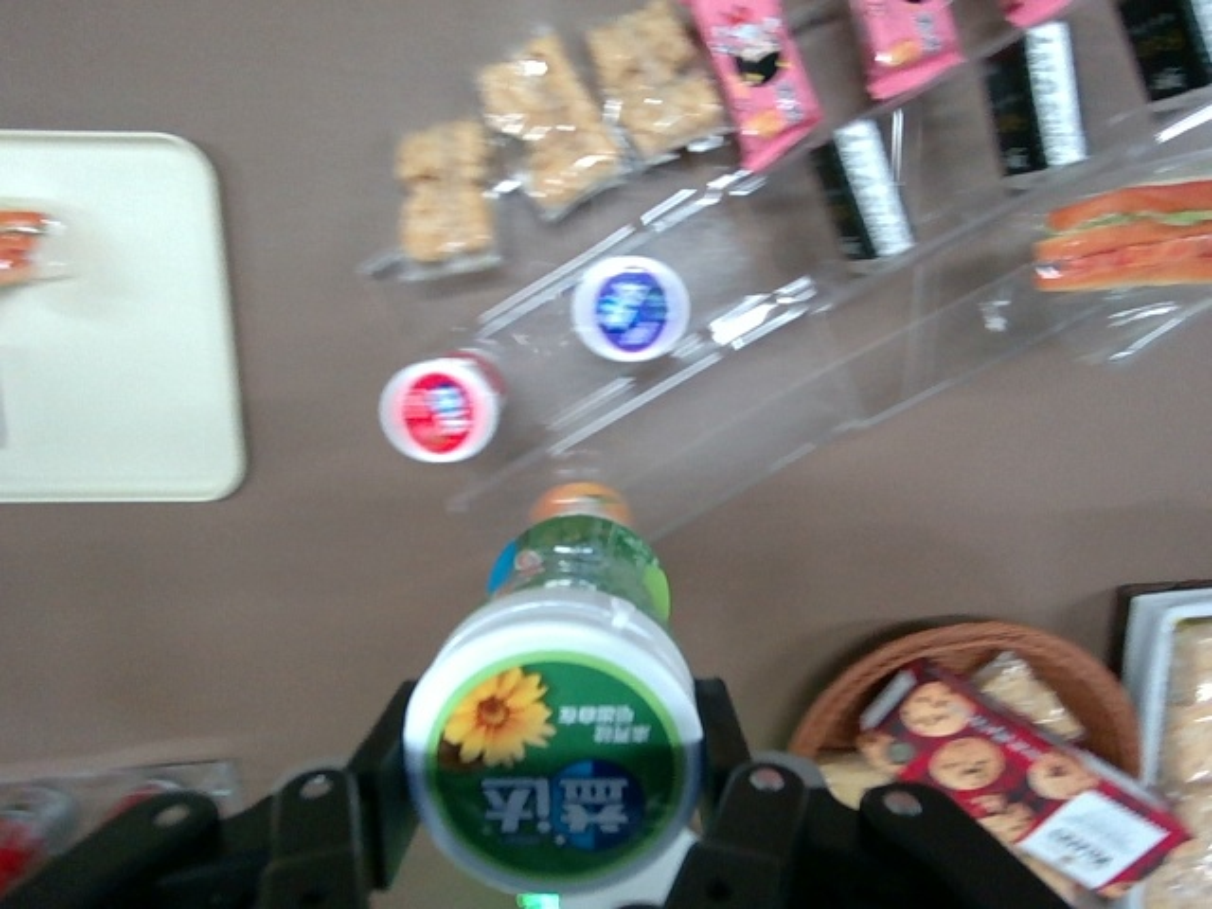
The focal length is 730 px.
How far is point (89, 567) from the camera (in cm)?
57.3
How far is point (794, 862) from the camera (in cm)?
8.5
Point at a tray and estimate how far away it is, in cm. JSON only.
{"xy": [114, 320], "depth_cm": 53.4}
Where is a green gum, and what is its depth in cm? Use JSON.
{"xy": [553, 748], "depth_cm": 12.6}
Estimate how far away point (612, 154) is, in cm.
47.2
